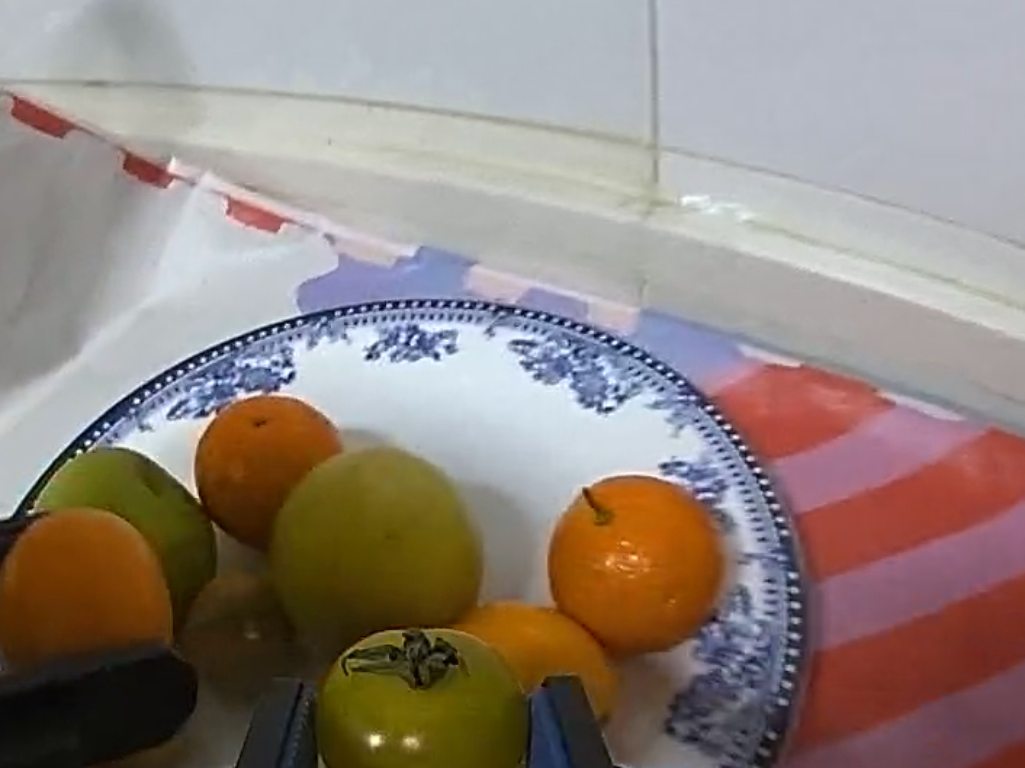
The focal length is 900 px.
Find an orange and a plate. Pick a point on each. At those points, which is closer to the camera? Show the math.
Orange: at (638, 548), depth ≈ 18.9 cm
Plate: at (524, 402), depth ≈ 26.4 cm
Depths: 18.9 < 26.4
Closer to the camera: orange
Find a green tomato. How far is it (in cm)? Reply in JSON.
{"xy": [420, 710], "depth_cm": 11.6}
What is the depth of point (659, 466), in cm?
23.7
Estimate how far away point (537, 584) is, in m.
0.22
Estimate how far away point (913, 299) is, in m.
0.22
